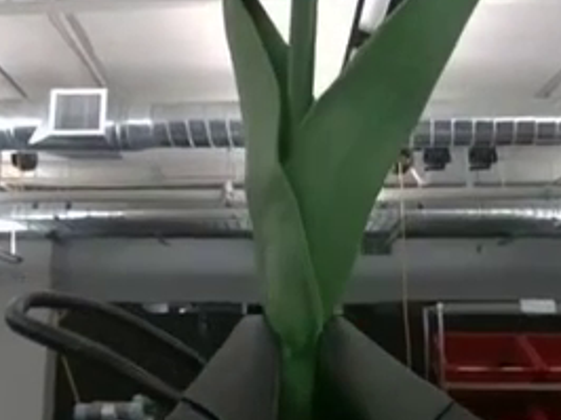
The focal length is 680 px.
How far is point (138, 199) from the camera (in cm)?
506.3
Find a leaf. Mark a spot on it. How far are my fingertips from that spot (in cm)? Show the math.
Where the fingertips would meet: at (301, 340), depth: about 10.9 cm
Leaf: at (351, 138), depth: about 10.8 cm
Forward = object depth - fingertip depth = 10.8 - 10.9 = -0.1 cm
Right of the fingertips: about 0.8 cm
Down from the fingertips: about -3.2 cm
Total distance = sqrt(forward^2 + right^2 + down^2) = sqrt((-0.1)^2 + 0.8^2 + (-3.2)^2) = 3.3 cm
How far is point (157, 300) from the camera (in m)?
5.027
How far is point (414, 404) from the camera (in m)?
0.073
